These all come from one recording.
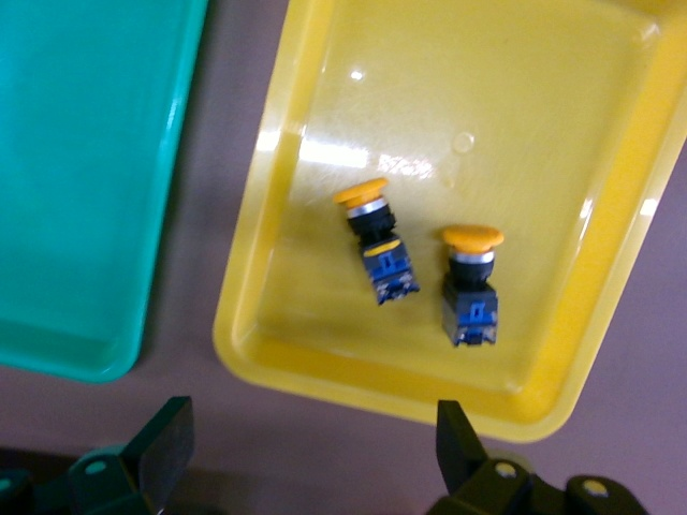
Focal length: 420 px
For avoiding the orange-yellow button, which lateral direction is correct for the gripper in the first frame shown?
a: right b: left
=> b
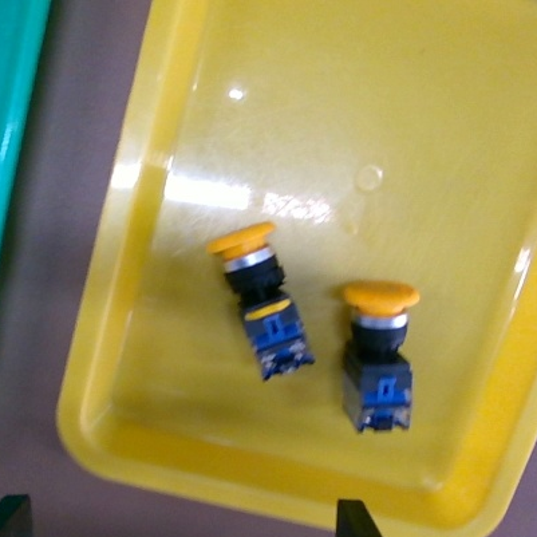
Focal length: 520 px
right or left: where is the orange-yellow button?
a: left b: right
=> b
